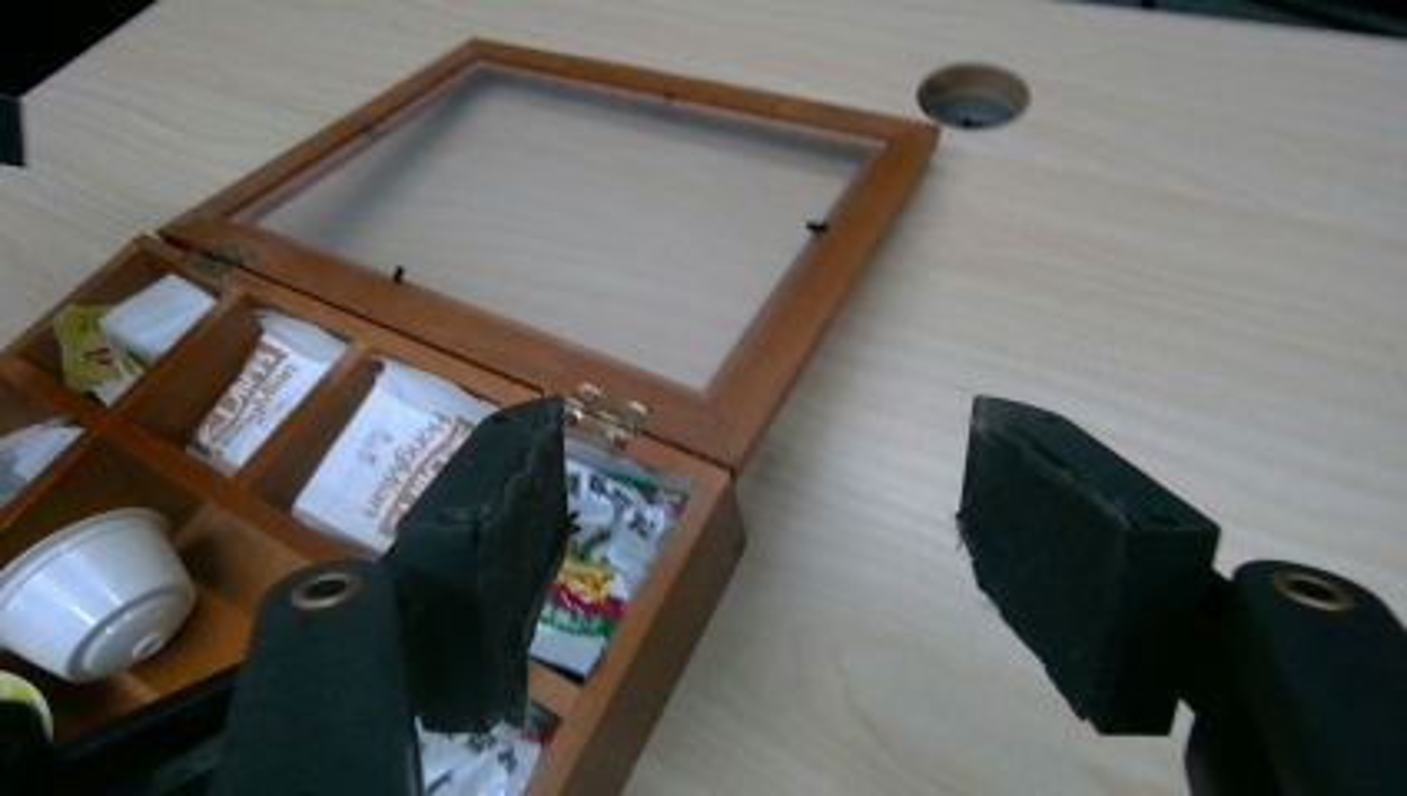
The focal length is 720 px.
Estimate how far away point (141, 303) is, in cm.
26.1
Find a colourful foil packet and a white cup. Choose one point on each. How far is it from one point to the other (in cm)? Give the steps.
Colourful foil packet: at (615, 548), depth ≈ 19.1 cm
White cup: at (91, 588), depth ≈ 20.6 cm
Difference across the image ≈ 15.4 cm
Depth difference = 20.6 - 19.1 = 1.5 cm
Total distance = √(difference across the image² + depth difference²) = √(15.4² + 1.5²) = 15.5 cm
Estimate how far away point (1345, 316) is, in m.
0.24
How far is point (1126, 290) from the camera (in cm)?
26.2
